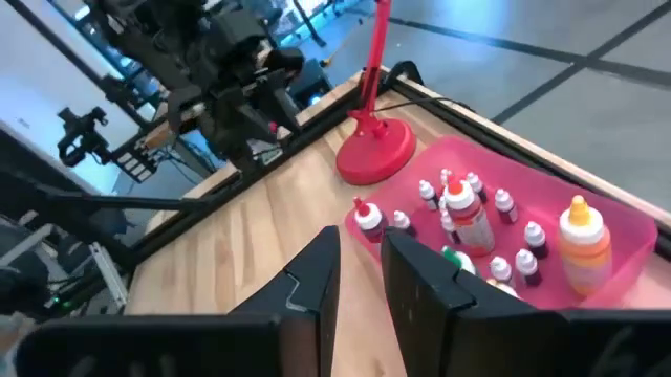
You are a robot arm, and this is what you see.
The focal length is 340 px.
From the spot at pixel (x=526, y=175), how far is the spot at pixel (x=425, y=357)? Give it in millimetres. 357mm.
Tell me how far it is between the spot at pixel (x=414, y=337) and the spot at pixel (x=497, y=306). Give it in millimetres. 27mm.
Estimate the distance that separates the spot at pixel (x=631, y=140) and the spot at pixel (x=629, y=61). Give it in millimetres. 566mm.
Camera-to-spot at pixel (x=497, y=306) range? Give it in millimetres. 62mm.
